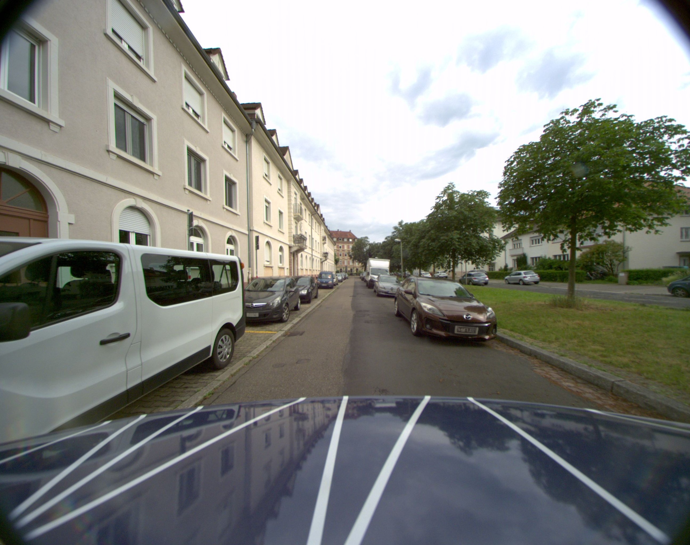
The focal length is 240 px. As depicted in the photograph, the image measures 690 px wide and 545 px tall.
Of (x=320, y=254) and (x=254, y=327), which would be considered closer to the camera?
(x=254, y=327)

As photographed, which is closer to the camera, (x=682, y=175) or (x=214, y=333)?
(x=214, y=333)

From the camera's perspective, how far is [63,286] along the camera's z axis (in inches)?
82.2

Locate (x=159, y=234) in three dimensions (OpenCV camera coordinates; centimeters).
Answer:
(-615, -133, 796)

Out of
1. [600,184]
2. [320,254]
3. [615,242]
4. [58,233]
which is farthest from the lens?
[320,254]

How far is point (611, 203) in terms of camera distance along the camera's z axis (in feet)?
27.1

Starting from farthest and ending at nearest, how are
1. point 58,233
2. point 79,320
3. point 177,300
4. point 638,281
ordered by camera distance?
point 638,281
point 58,233
point 177,300
point 79,320

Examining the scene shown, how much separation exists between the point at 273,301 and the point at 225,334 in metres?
3.17

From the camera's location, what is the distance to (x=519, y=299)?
993cm

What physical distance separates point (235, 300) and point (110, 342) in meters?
2.28

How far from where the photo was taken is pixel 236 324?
14.9 ft

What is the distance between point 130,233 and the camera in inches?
279

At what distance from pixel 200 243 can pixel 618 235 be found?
35.7m

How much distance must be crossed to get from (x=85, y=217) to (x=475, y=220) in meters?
18.7

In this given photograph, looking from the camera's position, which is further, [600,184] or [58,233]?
[600,184]

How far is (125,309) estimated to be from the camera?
7.85 ft

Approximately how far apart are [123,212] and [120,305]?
258 inches

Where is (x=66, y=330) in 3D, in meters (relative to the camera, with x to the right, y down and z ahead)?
(-2.43, 0.48, 2.10)

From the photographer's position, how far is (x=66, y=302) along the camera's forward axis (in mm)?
2124

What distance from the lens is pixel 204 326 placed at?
3571 millimetres

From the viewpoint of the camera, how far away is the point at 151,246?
771 cm

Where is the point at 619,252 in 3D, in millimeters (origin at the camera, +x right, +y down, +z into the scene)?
(24922, -2105, 22131)

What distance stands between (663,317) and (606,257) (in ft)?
80.3
